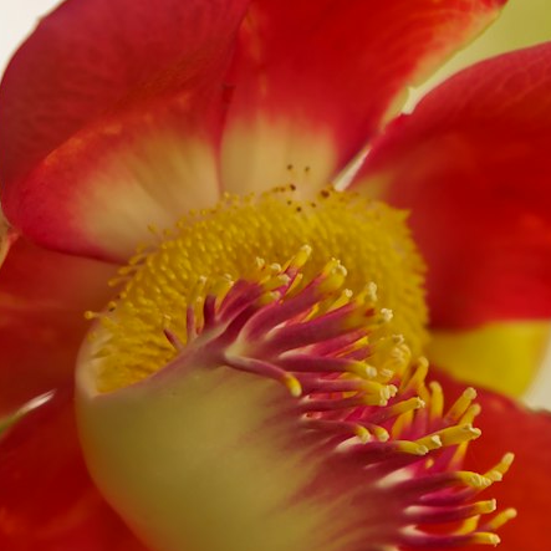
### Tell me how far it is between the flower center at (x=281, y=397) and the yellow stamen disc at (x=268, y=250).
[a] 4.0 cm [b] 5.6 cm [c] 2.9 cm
[c]

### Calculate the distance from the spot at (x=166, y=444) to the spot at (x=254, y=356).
1.1 cm

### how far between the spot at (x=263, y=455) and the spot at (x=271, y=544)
1.0 cm

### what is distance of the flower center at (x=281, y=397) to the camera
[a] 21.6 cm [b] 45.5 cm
[a]

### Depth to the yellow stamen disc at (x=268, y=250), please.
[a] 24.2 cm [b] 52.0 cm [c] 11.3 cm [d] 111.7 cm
[a]

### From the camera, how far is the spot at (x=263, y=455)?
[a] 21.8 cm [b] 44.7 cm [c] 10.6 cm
[a]

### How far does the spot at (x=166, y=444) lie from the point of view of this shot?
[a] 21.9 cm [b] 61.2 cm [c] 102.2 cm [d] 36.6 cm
[a]

